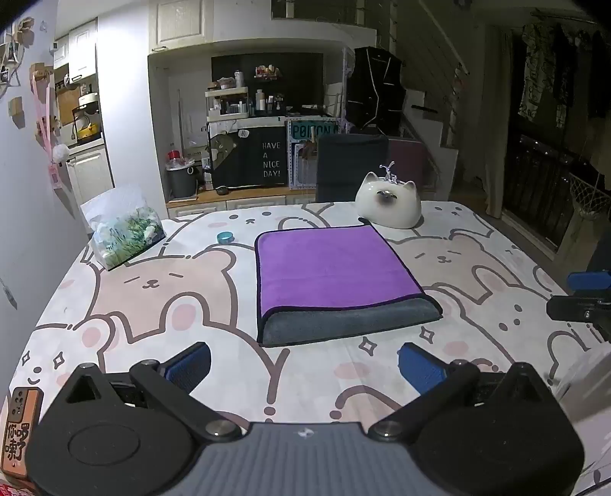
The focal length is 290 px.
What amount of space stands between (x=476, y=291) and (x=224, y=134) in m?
2.09

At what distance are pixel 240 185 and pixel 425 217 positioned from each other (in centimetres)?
182.1

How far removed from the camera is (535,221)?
222.1 centimetres

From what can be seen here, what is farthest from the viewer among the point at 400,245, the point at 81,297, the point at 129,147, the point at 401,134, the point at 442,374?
the point at 401,134

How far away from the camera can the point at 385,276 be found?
20.92 inches

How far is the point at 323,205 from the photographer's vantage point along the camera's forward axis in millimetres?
794

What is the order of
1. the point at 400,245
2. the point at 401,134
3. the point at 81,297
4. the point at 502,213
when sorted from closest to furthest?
the point at 81,297
the point at 400,245
the point at 401,134
the point at 502,213

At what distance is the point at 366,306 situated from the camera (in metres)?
0.46

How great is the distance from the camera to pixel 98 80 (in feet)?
4.35

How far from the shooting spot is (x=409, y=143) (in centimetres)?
189.3

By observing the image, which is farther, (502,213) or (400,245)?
(502,213)

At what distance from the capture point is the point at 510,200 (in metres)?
2.51

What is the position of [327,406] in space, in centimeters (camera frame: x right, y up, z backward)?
(2.9, -15.8, -32.7)

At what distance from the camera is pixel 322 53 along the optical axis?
1.91 meters

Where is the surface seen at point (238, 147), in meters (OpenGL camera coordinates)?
(-0.515, 1.034, -2.046)

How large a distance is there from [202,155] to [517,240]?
121.01 inches

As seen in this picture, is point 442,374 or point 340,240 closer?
point 442,374

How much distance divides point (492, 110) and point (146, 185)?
138.18 inches

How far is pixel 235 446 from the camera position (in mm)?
54

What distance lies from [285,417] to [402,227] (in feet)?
1.83

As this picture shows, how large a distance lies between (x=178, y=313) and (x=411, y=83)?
241.8 cm

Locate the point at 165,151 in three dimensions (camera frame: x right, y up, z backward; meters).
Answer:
(-1.149, 1.058, -2.005)
